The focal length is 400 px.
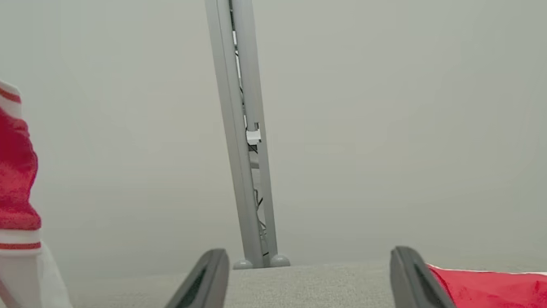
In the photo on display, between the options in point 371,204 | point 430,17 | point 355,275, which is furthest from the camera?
point 371,204

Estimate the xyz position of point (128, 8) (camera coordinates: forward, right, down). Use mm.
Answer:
(697, -227, -225)

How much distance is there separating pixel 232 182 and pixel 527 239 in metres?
0.582

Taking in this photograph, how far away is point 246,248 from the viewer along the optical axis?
30.73 inches

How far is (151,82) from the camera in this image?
2.358 feet

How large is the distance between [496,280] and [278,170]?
18.39 inches

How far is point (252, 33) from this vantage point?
0.702 meters

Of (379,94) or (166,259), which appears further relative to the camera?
(166,259)

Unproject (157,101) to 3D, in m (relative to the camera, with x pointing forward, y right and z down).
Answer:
(0.724, -0.195, -0.086)

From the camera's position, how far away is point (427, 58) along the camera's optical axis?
27.09 inches

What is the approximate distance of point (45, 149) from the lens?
0.752 m

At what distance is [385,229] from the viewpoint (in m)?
0.755

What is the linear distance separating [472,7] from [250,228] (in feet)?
1.753

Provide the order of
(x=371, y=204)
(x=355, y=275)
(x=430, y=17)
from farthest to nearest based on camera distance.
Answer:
1. (x=371, y=204)
2. (x=430, y=17)
3. (x=355, y=275)

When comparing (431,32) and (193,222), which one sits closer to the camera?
(431,32)

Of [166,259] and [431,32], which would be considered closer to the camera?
[431,32]

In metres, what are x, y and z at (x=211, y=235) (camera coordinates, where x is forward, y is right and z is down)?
(0.771, -0.120, 0.156)

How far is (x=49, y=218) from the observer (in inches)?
30.68

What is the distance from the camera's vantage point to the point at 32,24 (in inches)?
27.95

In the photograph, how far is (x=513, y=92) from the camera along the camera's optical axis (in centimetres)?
68.7

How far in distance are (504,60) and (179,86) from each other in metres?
0.545

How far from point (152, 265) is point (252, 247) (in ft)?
0.656

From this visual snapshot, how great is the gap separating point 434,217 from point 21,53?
77.2 centimetres
